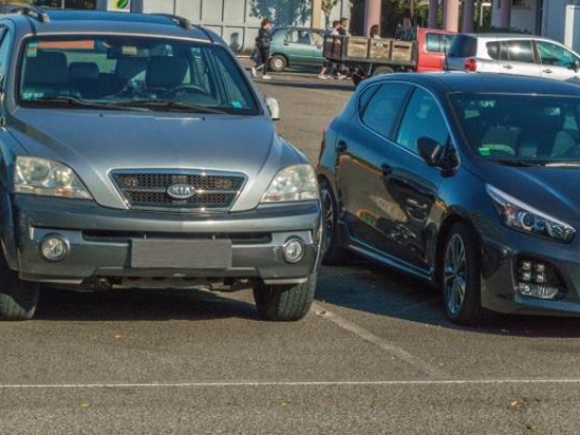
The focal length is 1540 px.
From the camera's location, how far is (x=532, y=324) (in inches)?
358

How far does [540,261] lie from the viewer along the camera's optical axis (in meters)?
8.47

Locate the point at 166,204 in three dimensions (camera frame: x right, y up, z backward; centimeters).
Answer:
(-65, 7, -815)

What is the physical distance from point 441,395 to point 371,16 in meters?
54.8

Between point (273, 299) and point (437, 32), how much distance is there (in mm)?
29673

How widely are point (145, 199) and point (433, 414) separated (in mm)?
2183

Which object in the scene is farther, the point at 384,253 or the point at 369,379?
the point at 384,253

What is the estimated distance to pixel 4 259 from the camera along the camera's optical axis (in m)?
8.27

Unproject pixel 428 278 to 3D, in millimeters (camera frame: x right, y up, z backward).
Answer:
(854, -375, -9491)

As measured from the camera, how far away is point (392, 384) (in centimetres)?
736

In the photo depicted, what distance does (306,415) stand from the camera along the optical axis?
21.9ft

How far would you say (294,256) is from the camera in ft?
27.4

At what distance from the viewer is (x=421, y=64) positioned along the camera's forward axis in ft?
123

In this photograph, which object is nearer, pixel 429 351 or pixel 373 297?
pixel 429 351

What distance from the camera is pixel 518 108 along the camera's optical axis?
985 centimetres

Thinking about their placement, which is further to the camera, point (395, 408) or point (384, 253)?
point (384, 253)

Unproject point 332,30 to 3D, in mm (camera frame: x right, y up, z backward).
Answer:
(1264, 5624, -46074)

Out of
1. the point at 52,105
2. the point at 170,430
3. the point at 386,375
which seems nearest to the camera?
the point at 170,430

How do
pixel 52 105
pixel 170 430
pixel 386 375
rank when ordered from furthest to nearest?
pixel 52 105
pixel 386 375
pixel 170 430

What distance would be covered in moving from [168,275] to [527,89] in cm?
320

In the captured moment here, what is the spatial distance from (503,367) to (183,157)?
2021 millimetres

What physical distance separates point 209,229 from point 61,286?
86 centimetres

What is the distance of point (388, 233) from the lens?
1010 centimetres
